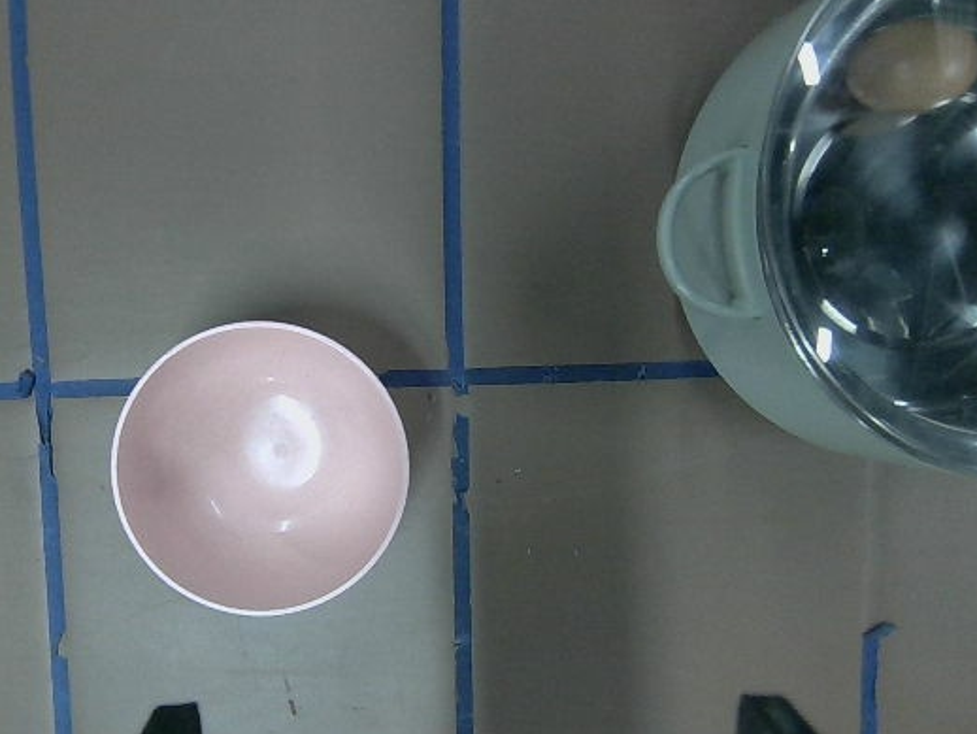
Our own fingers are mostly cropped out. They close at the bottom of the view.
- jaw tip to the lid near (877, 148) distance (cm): 41.3
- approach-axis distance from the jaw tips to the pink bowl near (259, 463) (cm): 33.9
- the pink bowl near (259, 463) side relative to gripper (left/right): left
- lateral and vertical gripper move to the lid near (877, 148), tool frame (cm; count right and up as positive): (23.3, 16.0)
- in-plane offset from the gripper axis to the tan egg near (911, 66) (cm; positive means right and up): (23.2, 19.3)
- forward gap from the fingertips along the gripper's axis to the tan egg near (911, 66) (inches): 10.7
